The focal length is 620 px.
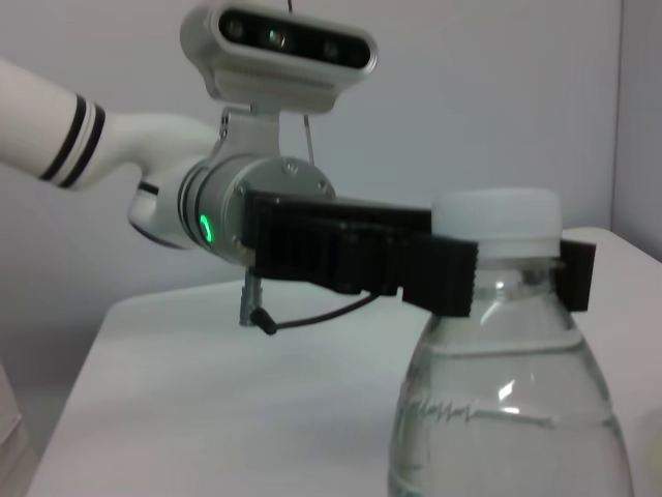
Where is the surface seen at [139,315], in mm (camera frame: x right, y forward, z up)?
(-214, 677, -70)

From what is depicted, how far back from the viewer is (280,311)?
2.133ft

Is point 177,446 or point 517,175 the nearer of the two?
point 177,446

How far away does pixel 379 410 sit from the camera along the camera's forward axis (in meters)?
0.479

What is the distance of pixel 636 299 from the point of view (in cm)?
59.8

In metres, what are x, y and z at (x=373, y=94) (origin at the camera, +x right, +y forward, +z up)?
(0.040, 0.704, 0.174)

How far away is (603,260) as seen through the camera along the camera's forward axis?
0.684m

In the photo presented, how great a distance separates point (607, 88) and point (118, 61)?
54.4 cm

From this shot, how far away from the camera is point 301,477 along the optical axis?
0.422 m

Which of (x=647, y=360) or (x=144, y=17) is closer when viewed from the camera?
(x=647, y=360)

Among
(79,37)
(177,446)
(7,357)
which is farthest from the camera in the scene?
(7,357)

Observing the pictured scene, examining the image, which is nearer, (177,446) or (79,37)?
(177,446)

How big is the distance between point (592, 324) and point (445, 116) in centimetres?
29.1

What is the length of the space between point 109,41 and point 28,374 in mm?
400

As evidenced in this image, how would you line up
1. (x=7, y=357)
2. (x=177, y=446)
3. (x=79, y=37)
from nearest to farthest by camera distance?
(x=177, y=446)
(x=79, y=37)
(x=7, y=357)

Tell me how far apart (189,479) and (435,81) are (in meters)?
0.490

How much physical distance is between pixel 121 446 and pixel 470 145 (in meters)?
0.496

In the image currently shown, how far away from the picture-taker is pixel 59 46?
0.632 metres

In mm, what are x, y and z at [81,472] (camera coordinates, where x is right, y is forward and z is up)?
(-183, 452, -159)

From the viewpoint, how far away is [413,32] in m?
0.681

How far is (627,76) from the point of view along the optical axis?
27.95 inches

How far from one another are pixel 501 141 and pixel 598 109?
0.388 feet

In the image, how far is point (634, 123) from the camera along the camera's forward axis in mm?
710
